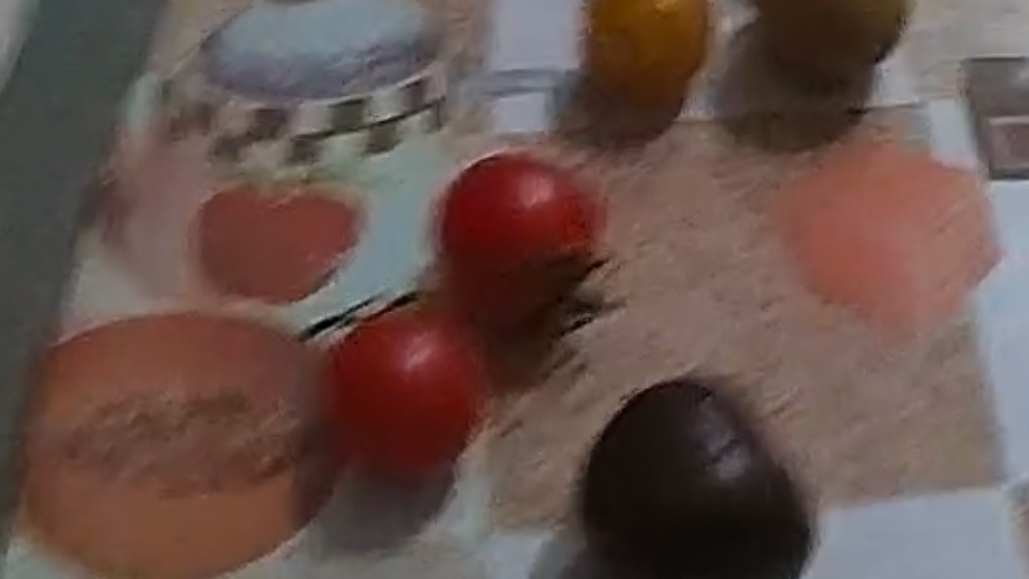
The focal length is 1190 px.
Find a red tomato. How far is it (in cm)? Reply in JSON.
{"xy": [408, 387], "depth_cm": 13.6}
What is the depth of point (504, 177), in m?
0.147
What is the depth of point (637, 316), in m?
0.159
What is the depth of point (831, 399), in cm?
15.2
